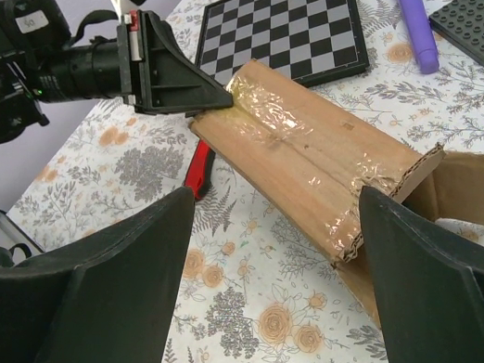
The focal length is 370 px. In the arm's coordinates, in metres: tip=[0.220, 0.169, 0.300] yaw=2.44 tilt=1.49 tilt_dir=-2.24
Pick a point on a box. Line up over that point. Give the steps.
Box: pixel (309, 155)
Where the gripper would land: (356, 284)
Error right in the picture ≈ -0.020 m
Error up in the picture ≈ 0.096 m
Picture right, in the arm's axes = (cos(yaw), sin(yaw)) = (cos(2.44), sin(2.44)) = (-0.764, 0.645)
Picture up, in the arm's axes = (-sin(yaw), cos(yaw)) = (-0.645, -0.764)
Move = error right * picture right + error up * picture up = -0.020 * (-0.764, 0.645) + 0.096 * (-0.645, -0.764) = (-0.047, -0.086) m
Target = tip + move = (0.220, 0.169) + (-0.047, -0.086) = (0.173, 0.083) m
Length of the move = sqrt((-0.047)^2 + (-0.086)^2) = 0.098 m
Lined up before the move (within 0.02 m)? 0.098 >= 0.02, so no
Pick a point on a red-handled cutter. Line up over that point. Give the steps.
Red-handled cutter: pixel (197, 180)
Where the gripper would land: (356, 284)
Error right in the picture ≈ -0.237 m
Error up in the picture ≈ 0.199 m
Picture right, in the arm's axes = (cos(yaw), sin(yaw)) = (cos(2.44), sin(2.44)) = (-0.764, 0.645)
Picture up, in the arm's axes = (-sin(yaw), cos(yaw)) = (-0.645, -0.764)
Move = error right * picture right + error up * picture up = -0.237 * (-0.764, 0.645) + 0.199 * (-0.645, -0.764) = (0.053, -0.305) m
Target = tip + move = (0.220, 0.169) + (0.053, -0.305) = (0.273, -0.136) m
Length of the move = sqrt(0.053^2 + (-0.305)^2) = 0.310 m
Lined up before the move (within 0.02 m)? 0.310 >= 0.02, so no
